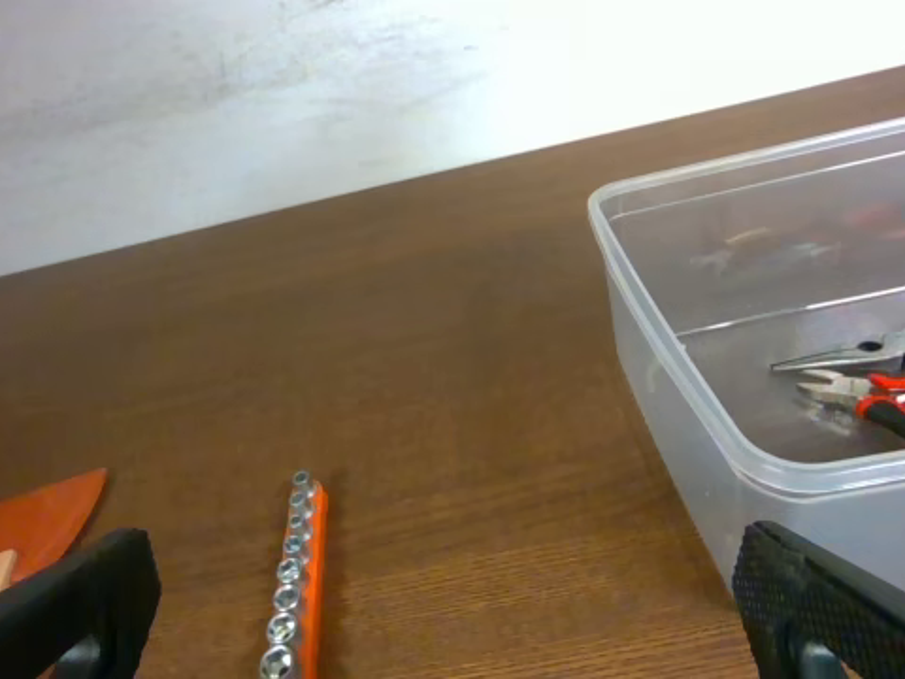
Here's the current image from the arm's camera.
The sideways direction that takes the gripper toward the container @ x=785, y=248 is right.
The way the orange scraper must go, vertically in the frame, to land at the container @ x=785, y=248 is up.
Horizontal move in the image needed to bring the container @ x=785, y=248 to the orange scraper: left.
